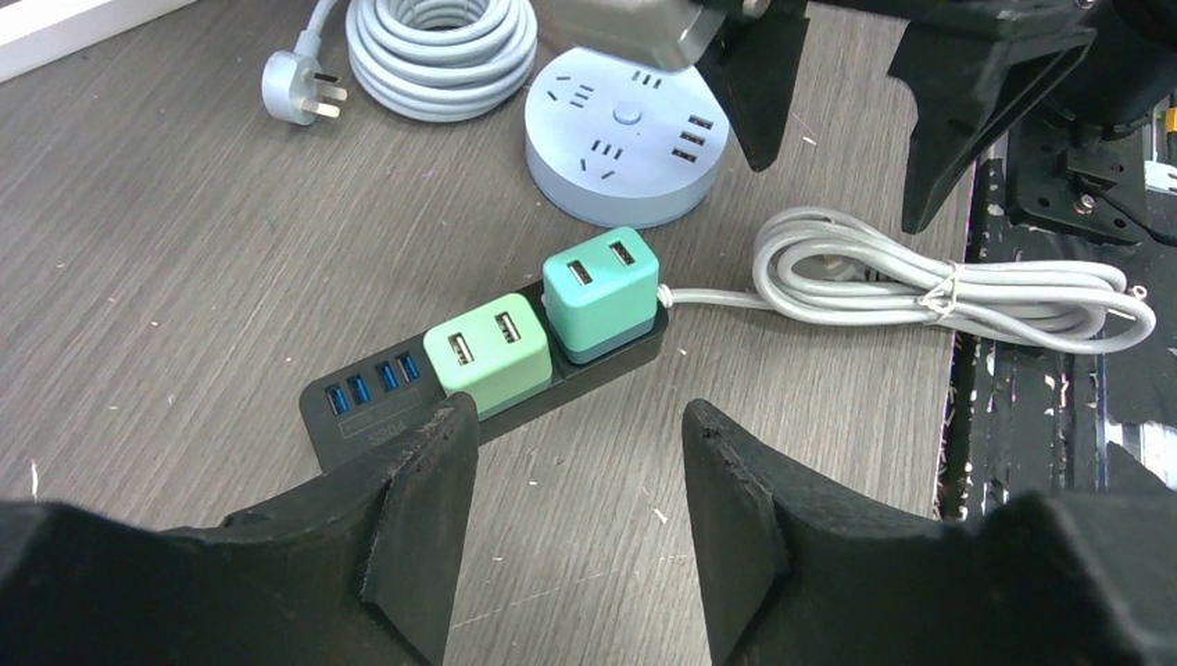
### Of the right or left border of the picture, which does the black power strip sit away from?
right

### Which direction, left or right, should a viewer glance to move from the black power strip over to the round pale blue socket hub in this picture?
right

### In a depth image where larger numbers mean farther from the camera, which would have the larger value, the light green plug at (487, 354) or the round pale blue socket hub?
the round pale blue socket hub

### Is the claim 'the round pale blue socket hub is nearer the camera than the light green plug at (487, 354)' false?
yes

